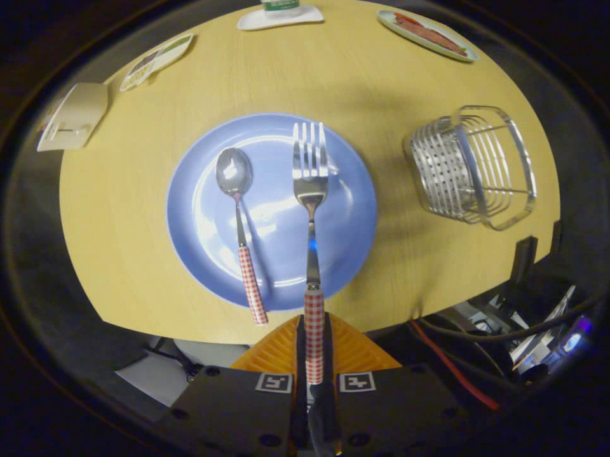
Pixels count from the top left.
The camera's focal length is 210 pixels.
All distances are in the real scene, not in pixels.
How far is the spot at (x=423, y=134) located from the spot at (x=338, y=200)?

10.3 centimetres.

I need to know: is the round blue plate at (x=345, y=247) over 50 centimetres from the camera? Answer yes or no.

No.

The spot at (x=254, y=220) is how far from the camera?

19.5 centimetres.

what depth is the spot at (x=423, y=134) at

13.6 centimetres.

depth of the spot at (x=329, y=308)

21.2 centimetres.

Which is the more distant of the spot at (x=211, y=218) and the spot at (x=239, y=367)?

The spot at (x=211, y=218).

